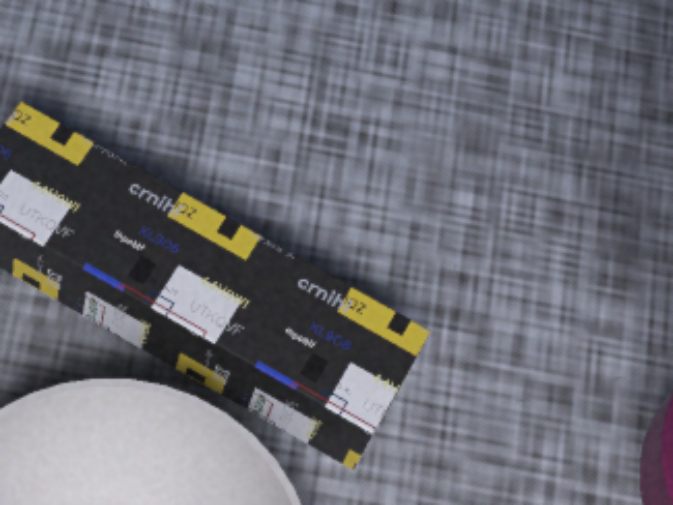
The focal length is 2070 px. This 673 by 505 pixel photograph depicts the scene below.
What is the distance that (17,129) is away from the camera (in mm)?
768

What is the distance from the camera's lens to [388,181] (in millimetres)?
831

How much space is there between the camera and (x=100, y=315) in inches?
30.50

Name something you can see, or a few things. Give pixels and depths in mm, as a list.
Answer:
- box (185,284): 752 mm

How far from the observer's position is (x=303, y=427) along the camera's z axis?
766mm

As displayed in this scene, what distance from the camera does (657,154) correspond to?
859mm
